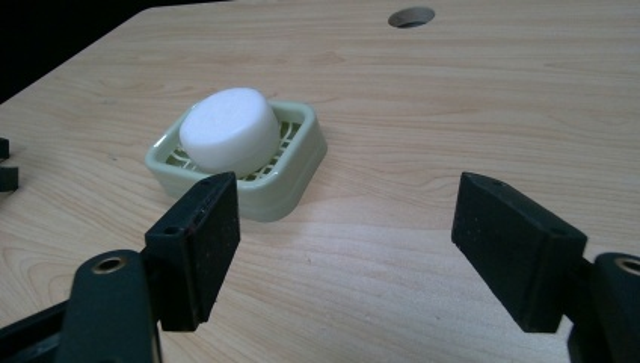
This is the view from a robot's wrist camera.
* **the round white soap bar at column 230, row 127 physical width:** 61 mm.
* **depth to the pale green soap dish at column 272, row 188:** 199 mm.
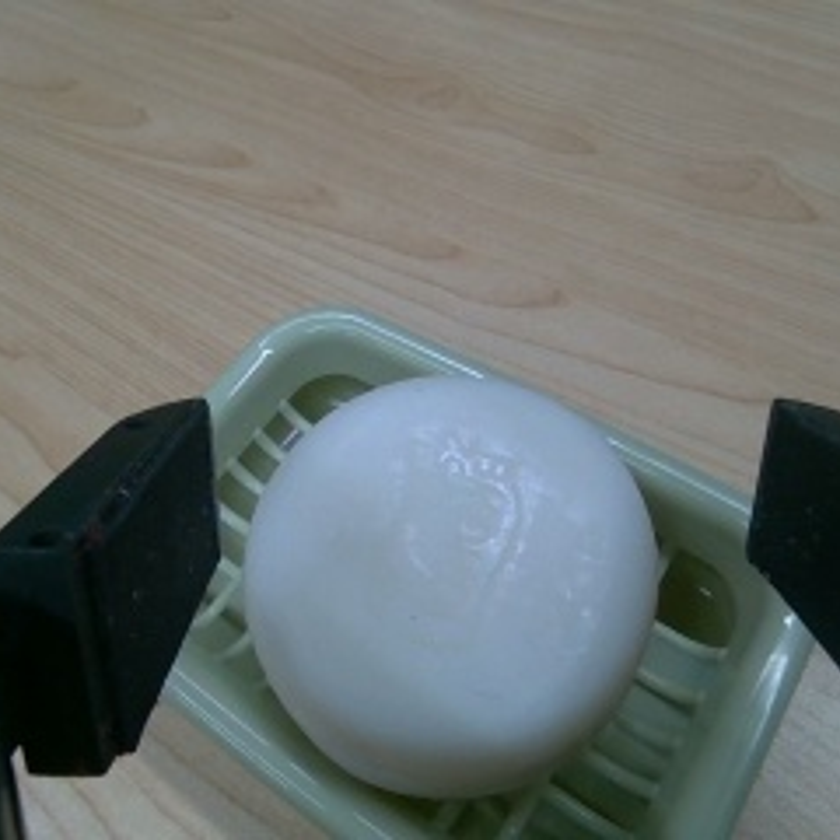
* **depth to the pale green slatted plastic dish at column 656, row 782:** 120 mm.
